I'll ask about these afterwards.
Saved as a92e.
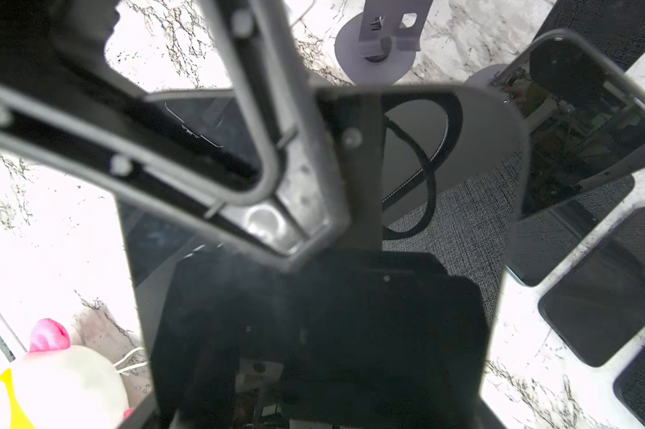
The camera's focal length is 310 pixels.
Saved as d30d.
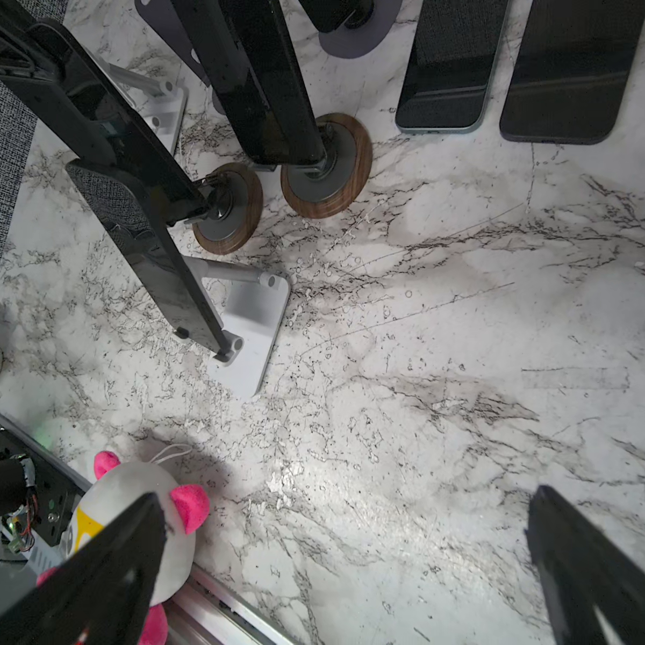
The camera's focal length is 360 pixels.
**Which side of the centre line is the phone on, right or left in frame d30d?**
right

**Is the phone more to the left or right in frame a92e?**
right

